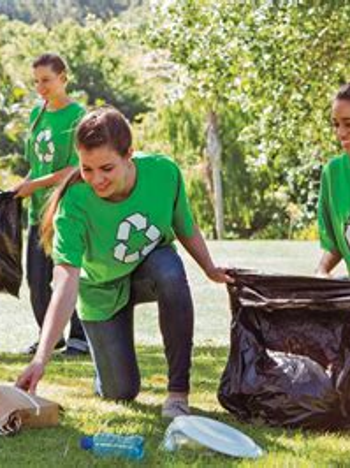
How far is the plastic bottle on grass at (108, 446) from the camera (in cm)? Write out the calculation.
Endpoints: (79, 443), (144, 448)
Actual size ≈ 19.8 cm
Size in the image = √((144 - 79)² + (448 - 443)²) = 65 px
Focal length ≈ 1260 px
Depth = focal length · actual size / size in the image = 1260 · 19.8 / 65 = 383.8 cm
